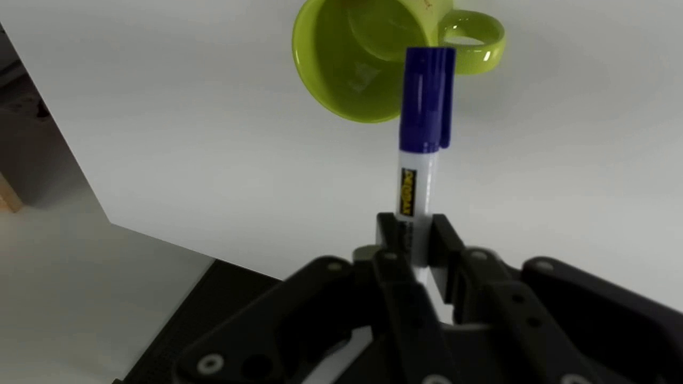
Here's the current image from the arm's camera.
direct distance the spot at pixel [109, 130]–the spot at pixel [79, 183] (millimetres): 725
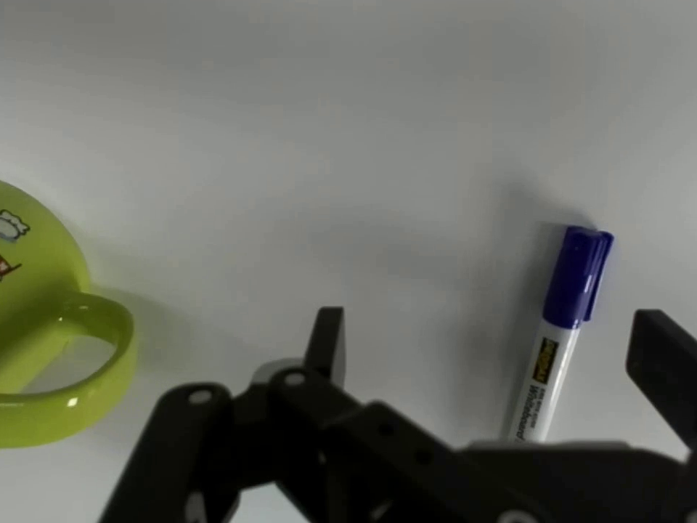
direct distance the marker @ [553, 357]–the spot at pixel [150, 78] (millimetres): 182
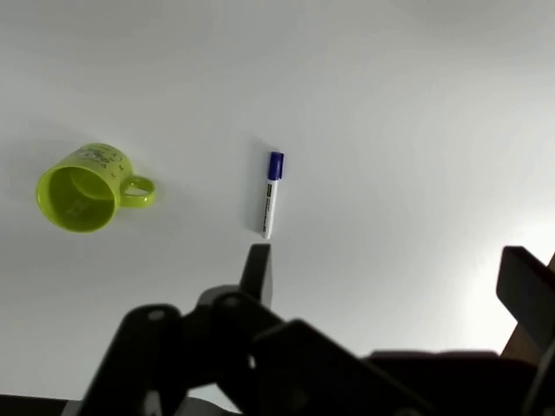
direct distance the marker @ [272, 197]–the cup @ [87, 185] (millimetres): 247
